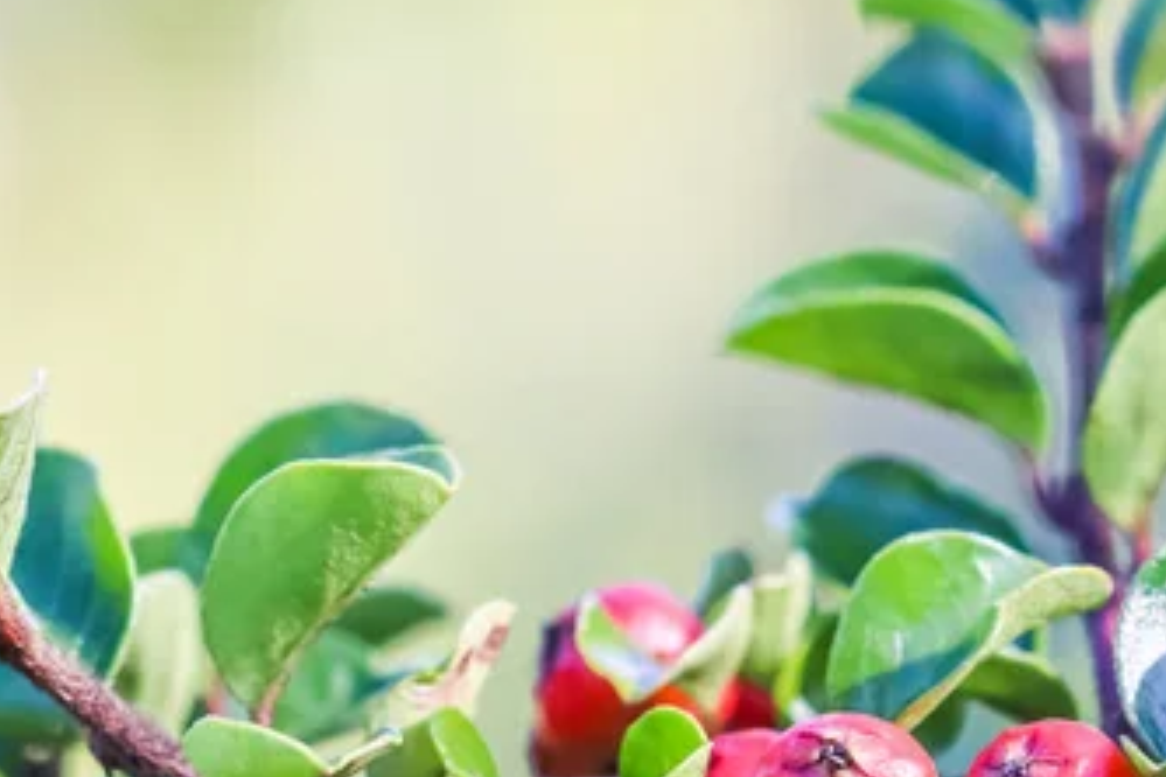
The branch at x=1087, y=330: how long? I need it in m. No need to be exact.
0.03
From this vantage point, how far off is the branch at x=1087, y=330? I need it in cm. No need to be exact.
16
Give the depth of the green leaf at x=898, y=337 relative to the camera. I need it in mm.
149
